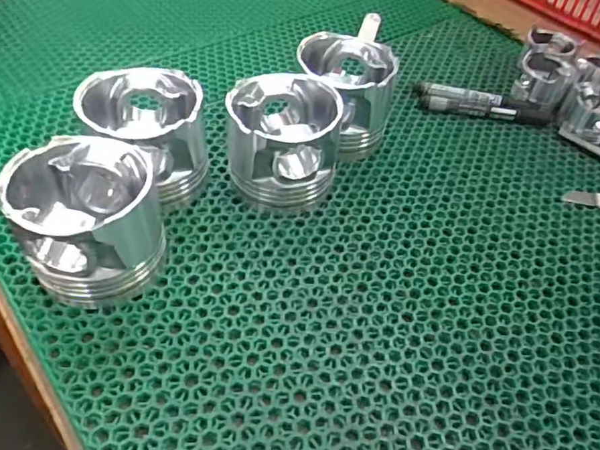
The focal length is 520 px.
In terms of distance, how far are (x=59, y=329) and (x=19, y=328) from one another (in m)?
0.029

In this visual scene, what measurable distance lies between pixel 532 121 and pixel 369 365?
34.6 centimetres

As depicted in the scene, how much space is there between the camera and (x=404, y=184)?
0.496 metres

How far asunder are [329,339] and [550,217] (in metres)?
0.250

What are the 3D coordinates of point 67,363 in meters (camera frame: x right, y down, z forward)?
(-0.157, 0.094, 0.363)

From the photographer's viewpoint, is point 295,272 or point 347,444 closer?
point 347,444

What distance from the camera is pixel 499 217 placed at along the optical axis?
1.539 feet

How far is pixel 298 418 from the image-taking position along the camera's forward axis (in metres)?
0.344

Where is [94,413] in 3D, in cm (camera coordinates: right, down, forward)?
(-13.1, 12.0, 34.1)

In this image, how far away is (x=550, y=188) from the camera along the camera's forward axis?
49.7 centimetres

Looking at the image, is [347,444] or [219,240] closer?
[347,444]

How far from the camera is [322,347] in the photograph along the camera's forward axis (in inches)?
14.89

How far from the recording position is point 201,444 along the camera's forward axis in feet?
1.090

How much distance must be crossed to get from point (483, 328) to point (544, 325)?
5.0cm

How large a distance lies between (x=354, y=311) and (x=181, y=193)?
0.186 meters

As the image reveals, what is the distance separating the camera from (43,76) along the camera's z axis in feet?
1.875

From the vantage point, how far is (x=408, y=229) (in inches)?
18.03

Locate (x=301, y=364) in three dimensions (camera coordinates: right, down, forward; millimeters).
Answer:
(1, 99, 369)

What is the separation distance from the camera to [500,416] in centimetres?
35.0

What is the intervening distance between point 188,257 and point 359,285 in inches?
5.49

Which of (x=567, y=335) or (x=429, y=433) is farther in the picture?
(x=567, y=335)

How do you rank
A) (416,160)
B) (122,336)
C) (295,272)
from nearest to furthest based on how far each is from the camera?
(122,336) → (295,272) → (416,160)

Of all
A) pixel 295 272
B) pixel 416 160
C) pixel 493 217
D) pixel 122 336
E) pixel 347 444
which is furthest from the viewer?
pixel 416 160
